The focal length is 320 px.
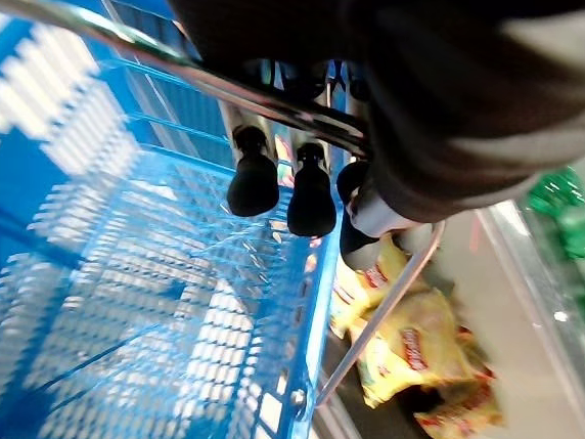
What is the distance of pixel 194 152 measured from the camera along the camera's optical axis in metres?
0.418

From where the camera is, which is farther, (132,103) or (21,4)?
(132,103)

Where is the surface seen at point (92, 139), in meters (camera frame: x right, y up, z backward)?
(-0.204, 0.081, -0.351)

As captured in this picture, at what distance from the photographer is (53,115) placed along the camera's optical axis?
0.292m

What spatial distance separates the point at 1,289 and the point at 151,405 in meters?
0.175

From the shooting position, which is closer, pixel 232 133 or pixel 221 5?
pixel 221 5

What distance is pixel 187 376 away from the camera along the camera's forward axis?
1.135 feet

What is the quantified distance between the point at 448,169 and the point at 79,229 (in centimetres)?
38.9

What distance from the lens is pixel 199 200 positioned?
0.413 metres

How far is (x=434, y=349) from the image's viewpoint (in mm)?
537

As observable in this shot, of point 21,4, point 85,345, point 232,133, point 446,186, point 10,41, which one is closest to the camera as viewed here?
point 446,186

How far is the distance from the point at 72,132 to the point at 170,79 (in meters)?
0.104

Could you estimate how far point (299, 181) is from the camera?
0.425ft

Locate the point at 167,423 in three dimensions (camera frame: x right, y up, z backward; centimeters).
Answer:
(-12.9, -21.0, -32.6)

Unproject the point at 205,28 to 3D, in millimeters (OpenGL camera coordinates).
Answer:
(-19, 42, -75)

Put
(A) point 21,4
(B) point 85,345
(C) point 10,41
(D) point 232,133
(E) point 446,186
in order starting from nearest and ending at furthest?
1. (E) point 446,186
2. (A) point 21,4
3. (D) point 232,133
4. (C) point 10,41
5. (B) point 85,345

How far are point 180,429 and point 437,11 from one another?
15.61 inches

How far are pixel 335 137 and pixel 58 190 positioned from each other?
33.7 centimetres

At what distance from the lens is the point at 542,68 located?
44 millimetres

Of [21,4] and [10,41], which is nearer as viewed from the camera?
[21,4]

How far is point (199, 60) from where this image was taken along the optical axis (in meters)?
0.090

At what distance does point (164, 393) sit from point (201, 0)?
370 millimetres

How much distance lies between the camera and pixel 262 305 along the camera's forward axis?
1.269 feet
